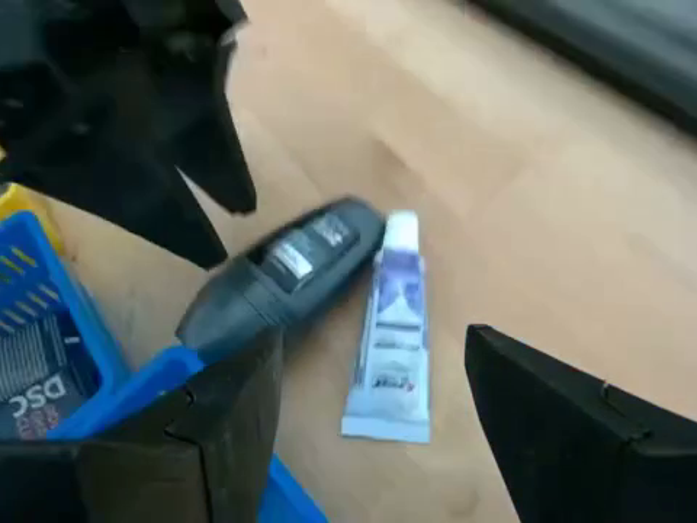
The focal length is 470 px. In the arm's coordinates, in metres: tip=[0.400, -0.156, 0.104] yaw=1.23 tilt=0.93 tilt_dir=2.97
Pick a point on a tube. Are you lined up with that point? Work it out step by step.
Tube: pixel (391, 327)
Where the gripper would land, going straight down: (405, 437)
Error right in the picture: about -0.002 m
Error up in the picture: about 0.043 m
Picture right, in the arm's axes = (cos(yaw), sin(yaw)) = (cos(1.23), sin(1.23)) = (0.334, 0.942)
Picture up, in the arm's axes = (-sin(yaw), cos(yaw)) = (-0.942, 0.334)
Move = error right * picture right + error up * picture up = -0.002 * (0.334, 0.942) + 0.043 * (-0.942, 0.334) = (-0.041, 0.012) m
New position = tip + move = (0.400, -0.156) + (-0.041, 0.012) = (0.359, -0.144) m
Length of the move = sqrt((-0.041)^2 + 0.012^2) = 0.043 m
Lined up (within 0.02 m)? 0.043 >= 0.02, so no
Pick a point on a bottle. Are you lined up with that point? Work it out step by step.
Bottle: pixel (282, 276)
Where the gripper would land, going straight down: (405, 437)
Error right in the picture: about -0.044 m
Error up in the picture: about 0.058 m
Picture right, in the arm's axes = (cos(yaw), sin(yaw)) = (cos(1.23), sin(1.23)) = (0.334, 0.942)
Picture up, in the arm's axes = (-sin(yaw), cos(yaw)) = (-0.942, 0.334)
Move = error right * picture right + error up * picture up = -0.044 * (0.334, 0.942) + 0.058 * (-0.942, 0.334) = (-0.069, -0.022) m
New position = tip + move = (0.400, -0.156) + (-0.069, -0.022) = (0.331, -0.178) m
Length of the move = sqrt((-0.069)^2 + (-0.022)^2) = 0.072 m
Lined up (within 0.02 m)? 0.072 >= 0.02, so no
